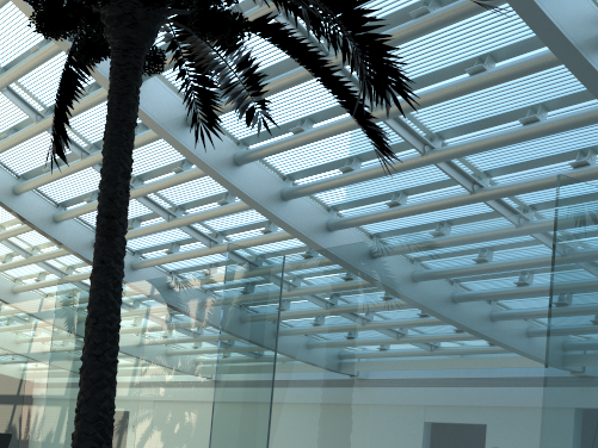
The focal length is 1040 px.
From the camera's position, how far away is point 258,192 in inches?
608

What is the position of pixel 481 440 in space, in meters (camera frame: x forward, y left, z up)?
(6.01, -1.04, -1.24)

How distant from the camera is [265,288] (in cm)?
770

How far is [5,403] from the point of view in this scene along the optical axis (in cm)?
1146

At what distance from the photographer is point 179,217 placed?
1793cm

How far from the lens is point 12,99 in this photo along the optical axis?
16.6m

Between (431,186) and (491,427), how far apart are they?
9032 mm

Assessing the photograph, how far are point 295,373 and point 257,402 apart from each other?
0.36 metres

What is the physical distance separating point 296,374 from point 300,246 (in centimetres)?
1086

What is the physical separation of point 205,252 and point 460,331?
1272cm

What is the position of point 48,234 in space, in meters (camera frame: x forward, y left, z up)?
(19.83, 4.82, -0.17)

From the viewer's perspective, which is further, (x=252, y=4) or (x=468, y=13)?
(x=252, y=4)

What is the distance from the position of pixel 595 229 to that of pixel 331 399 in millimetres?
2344

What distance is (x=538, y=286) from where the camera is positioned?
5.95m

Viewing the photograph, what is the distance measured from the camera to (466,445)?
20.0 feet

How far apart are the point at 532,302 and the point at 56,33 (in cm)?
416

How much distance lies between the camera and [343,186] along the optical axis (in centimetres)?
1477

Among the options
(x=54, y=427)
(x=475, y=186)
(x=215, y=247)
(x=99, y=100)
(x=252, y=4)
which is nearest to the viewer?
(x=54, y=427)

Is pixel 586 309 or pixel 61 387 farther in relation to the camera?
pixel 61 387

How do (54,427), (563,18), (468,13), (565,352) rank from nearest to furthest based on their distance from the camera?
(565,352) < (54,427) < (563,18) < (468,13)

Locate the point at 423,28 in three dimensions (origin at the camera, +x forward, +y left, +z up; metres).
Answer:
(11.31, -1.25, 1.99)

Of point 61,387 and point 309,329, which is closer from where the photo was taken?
point 309,329

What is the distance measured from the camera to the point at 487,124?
1305 cm
